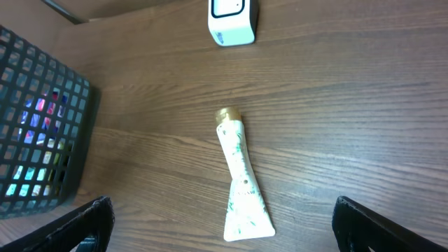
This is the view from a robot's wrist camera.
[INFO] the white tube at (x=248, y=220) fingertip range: 10.9 inches
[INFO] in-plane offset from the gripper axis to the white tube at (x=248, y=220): 1.5 inches right, then 8.1 inches down
